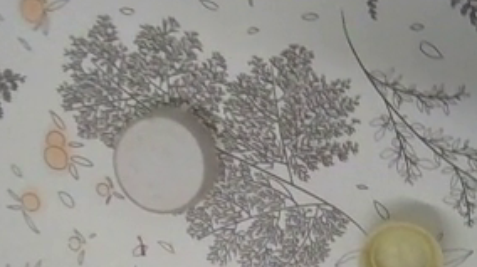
In this image, would the white cap near x=167, y=158 be right or left of the yellow cap near x=402, y=257?
(1) left
(2) right
-> 1
Take the white cap near x=167, y=158 as the reference point: in the frame, is the yellow cap near x=402, y=257 up or down from it?
(1) up
(2) down
-> 2
Is the 0.02m opening of the gripper too small for the white cap near x=167, y=158?
(1) Yes
(2) No
-> 1
